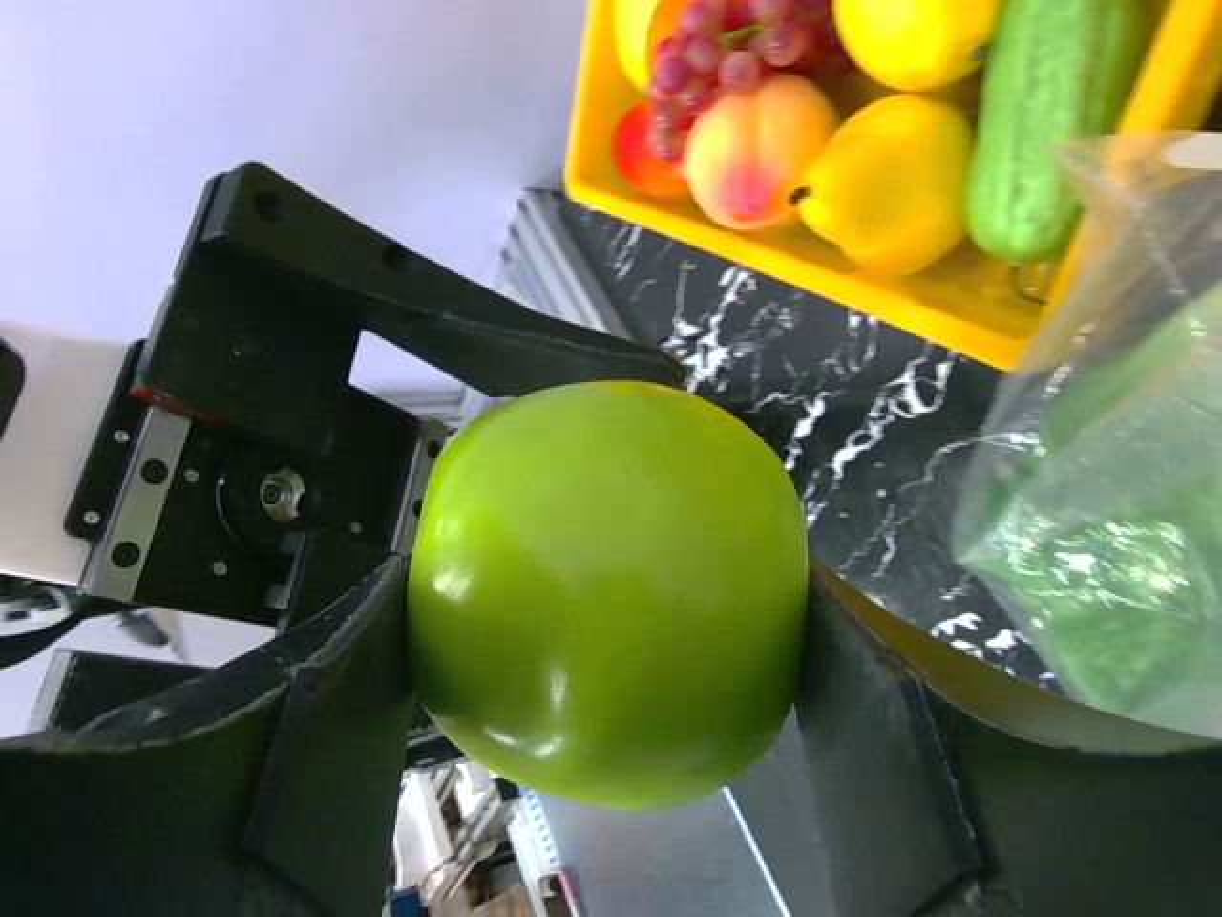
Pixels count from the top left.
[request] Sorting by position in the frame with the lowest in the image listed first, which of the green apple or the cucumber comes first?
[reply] the green apple
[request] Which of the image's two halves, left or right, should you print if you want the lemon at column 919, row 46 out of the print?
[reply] left
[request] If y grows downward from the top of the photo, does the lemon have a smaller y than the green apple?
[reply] yes
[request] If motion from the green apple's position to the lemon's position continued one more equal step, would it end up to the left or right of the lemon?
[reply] right
